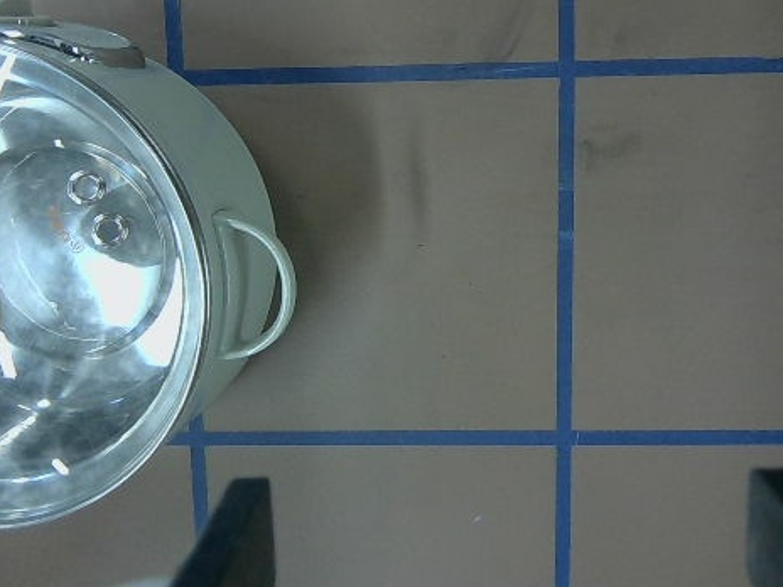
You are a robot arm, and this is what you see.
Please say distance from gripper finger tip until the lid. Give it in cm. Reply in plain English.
Measured from the fingertips, the lid is 37.4 cm away.
